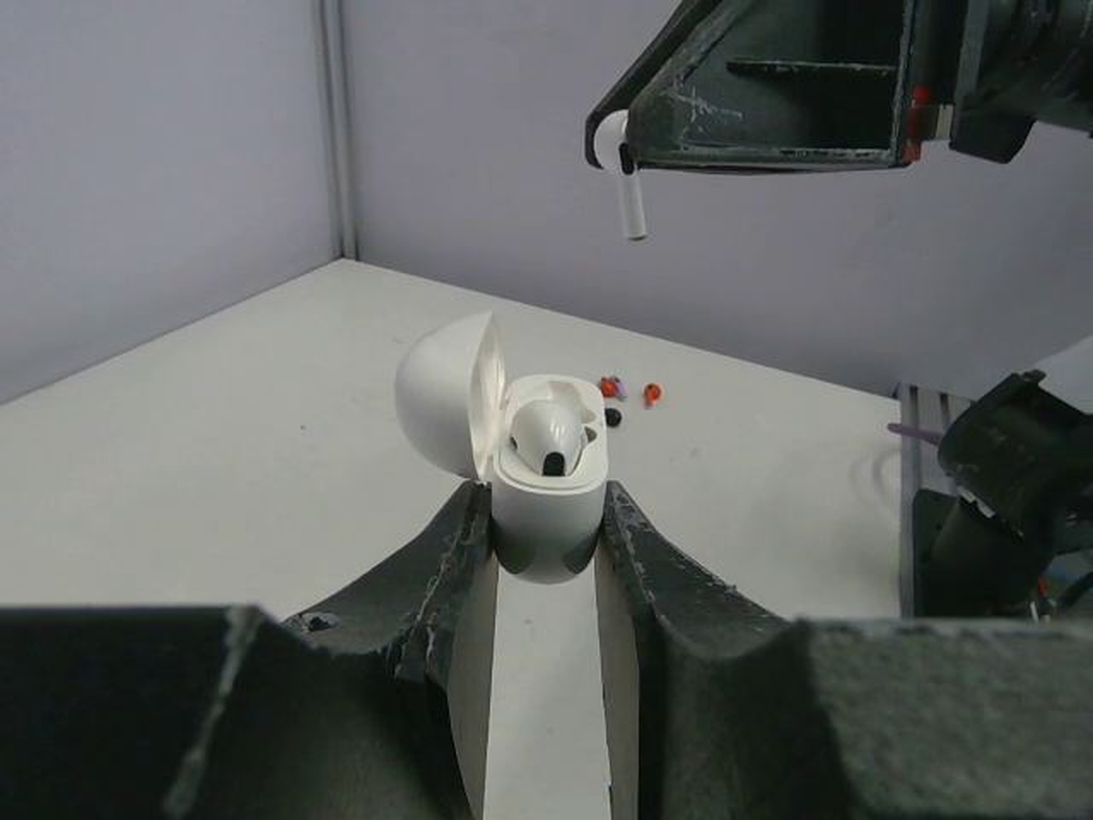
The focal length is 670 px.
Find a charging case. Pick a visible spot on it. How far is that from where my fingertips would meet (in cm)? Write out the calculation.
Where the fingertips would meet: at (547, 498), depth ≈ 14.9 cm
Charging case: at (456, 405), depth ≈ 11.3 cm
Forward = object depth - fingertip depth = 11.3 - 14.9 = -3.6 cm
Right of the fingertips ≈ -1.5 cm
Down from the fingertips ≈ -2.0 cm
Straight-line distance = sqrt(forward^2 + right^2 + down^2) = sqrt((-3.6)^2 + (-1.5)^2 + (-2.0)^2) = 4.4 cm
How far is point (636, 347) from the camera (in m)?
0.733
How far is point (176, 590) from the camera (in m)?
0.406
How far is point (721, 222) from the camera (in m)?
0.722
